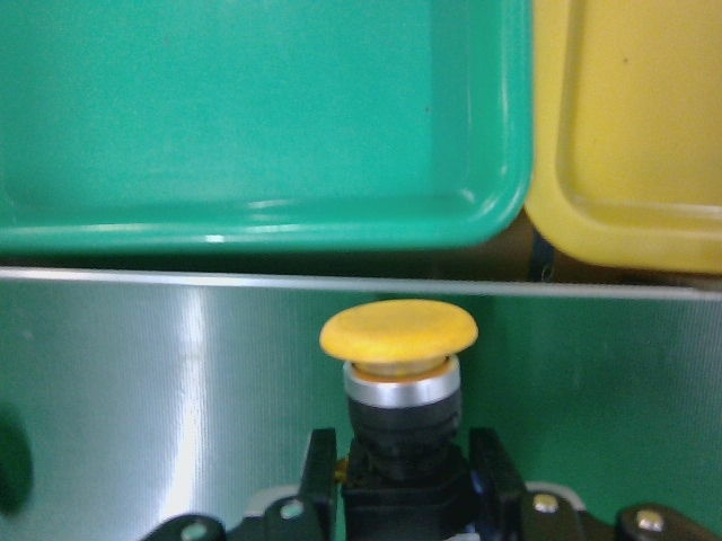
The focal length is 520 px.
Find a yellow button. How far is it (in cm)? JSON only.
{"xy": [395, 335], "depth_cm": 13.1}
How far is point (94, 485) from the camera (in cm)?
17.4
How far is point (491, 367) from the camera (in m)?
0.160
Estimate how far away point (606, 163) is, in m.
0.219
